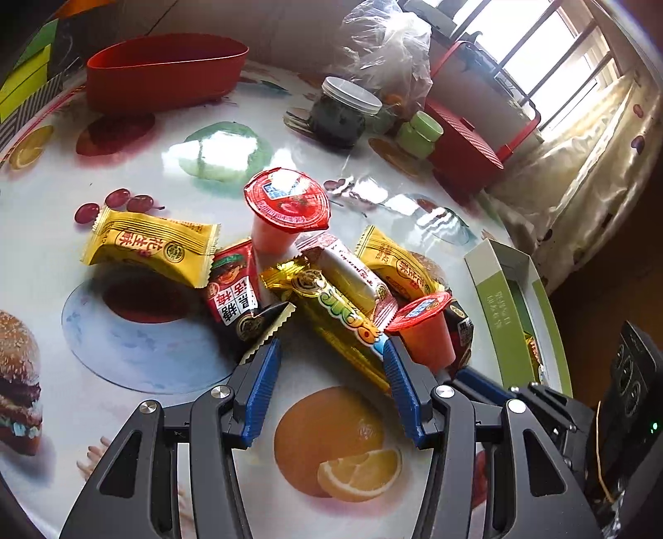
(1) Tell me which of the spot at pixel (253, 458) and the spot at pixel (357, 176) is more distant from the lens.
Solution: the spot at pixel (357, 176)
(2) Quick one: depth of the spot at pixel (471, 418)? Round it.
Solution: approx. 0.06 m
(3) What depth does the camera see the spot at pixel (180, 287) at? Round it.
Solution: approx. 0.12 m
(4) depth of the spot at pixel (385, 412)
Round it.
Solution: approx. 0.14 m
(5) Checking: how far is the spot at pixel (117, 234) from my camera right now? Round it.
Solution: approx. 0.10 m
(6) From where this photo was taken, how far away is the spot at pixel (204, 111)? Round it.
Solution: approx. 0.20 m
